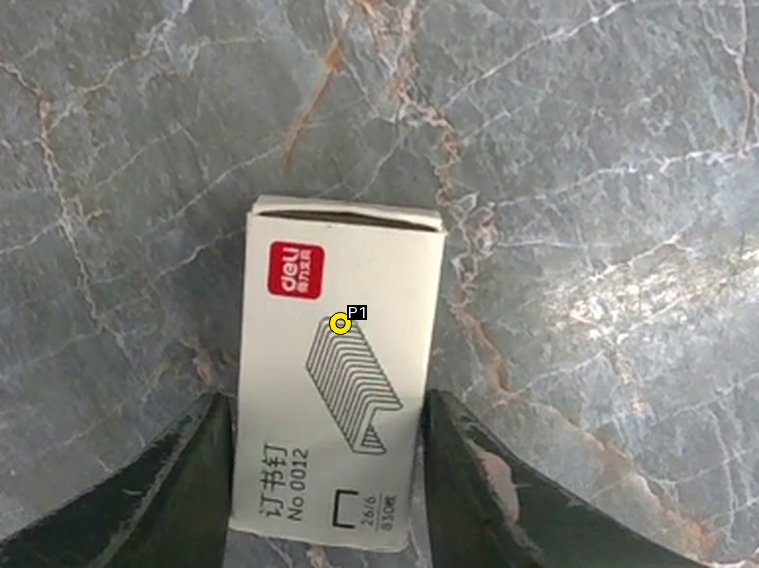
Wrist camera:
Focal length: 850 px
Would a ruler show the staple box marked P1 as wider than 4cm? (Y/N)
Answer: N
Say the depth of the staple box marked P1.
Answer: approx. 13.1cm
